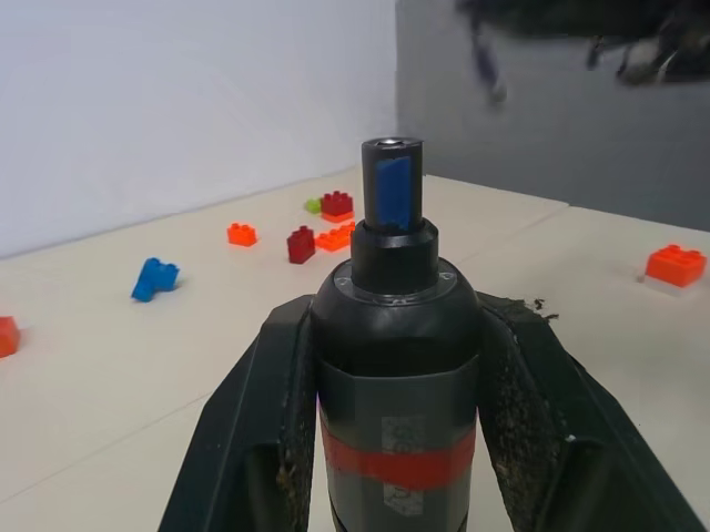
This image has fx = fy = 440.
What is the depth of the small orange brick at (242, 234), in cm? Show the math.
Actual size ≈ 3.7 cm
Edge pixels: (227, 233), (256, 236)
Size in the image = √((256 − 227)² + (236 − 233)²) = 29 px
Distance from the camera = focal length × actual size ÷ size in the image = 440 × 3.7 ÷ 29 = 56.1 cm
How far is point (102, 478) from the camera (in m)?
0.239
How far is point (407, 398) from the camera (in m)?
0.077
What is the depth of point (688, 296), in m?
0.386
